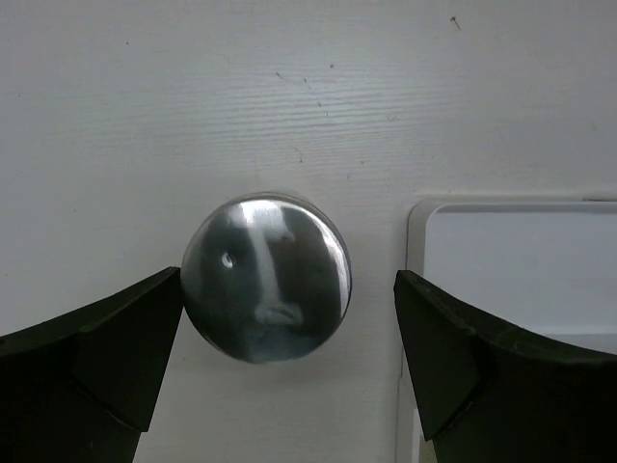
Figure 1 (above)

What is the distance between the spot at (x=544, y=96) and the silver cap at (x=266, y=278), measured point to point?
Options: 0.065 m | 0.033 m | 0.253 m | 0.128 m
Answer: 0.253 m
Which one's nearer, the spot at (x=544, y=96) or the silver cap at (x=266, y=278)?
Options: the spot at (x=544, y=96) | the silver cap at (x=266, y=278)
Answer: the silver cap at (x=266, y=278)
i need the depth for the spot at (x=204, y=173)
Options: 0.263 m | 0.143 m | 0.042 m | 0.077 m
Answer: 0.263 m
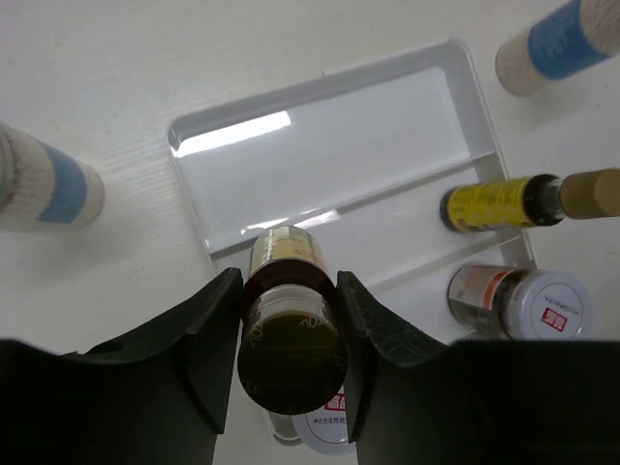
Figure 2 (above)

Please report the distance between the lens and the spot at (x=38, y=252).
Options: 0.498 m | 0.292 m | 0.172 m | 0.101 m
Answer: 0.292 m
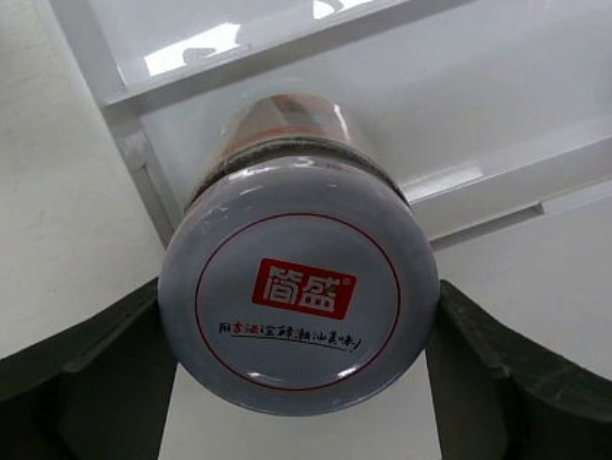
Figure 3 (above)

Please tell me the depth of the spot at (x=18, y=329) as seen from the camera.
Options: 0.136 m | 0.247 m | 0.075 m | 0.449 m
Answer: 0.247 m
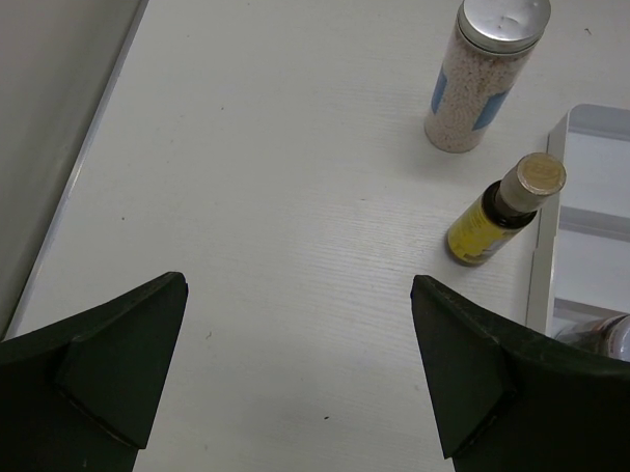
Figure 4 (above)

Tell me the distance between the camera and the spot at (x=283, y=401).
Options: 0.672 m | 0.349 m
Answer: 0.349 m
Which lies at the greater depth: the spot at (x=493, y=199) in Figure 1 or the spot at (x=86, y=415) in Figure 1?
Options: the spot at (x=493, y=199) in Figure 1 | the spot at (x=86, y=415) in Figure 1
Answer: the spot at (x=493, y=199) in Figure 1
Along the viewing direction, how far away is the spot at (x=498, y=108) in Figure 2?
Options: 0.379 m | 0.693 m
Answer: 0.379 m
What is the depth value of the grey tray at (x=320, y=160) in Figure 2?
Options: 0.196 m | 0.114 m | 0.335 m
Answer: 0.335 m
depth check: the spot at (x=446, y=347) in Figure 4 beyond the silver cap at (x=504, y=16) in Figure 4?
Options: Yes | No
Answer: No
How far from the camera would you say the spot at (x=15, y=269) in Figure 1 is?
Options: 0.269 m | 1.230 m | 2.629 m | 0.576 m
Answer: 0.269 m
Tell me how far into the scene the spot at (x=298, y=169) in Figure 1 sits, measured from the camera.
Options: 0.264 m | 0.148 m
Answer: 0.264 m
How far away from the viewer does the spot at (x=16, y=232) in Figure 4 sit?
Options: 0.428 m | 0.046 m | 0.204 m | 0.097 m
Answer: 0.428 m
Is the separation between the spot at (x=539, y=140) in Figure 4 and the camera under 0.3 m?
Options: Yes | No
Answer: No
